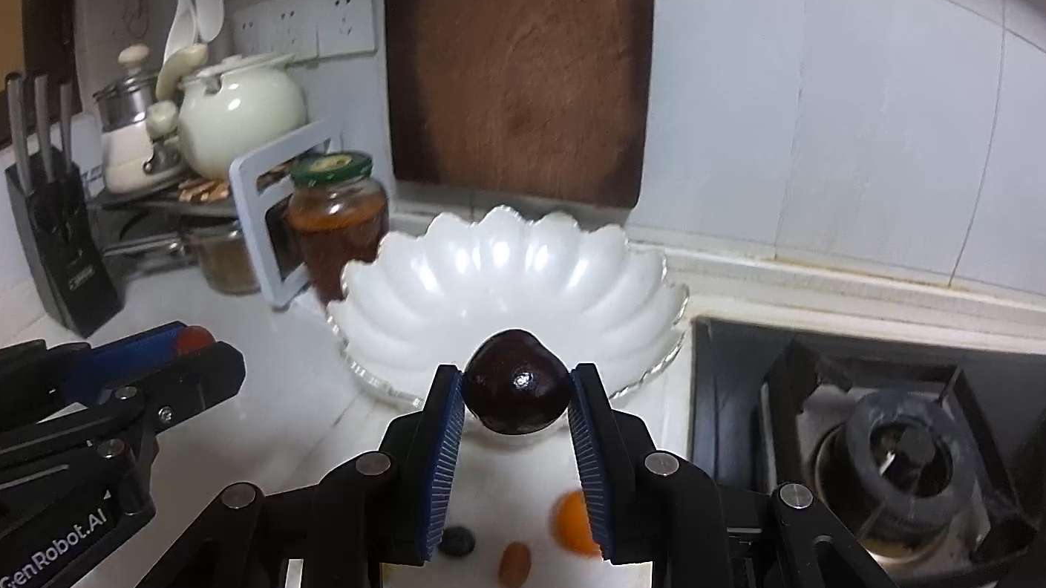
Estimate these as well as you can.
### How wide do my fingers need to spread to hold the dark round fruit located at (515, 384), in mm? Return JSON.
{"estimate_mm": 28}

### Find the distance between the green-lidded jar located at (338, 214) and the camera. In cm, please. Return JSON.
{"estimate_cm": 40}

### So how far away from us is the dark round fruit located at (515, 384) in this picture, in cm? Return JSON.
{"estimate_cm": 11}

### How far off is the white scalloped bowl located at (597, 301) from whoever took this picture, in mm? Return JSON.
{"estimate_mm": 432}

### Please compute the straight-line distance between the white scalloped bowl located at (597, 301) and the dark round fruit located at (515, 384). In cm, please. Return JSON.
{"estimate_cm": 33}

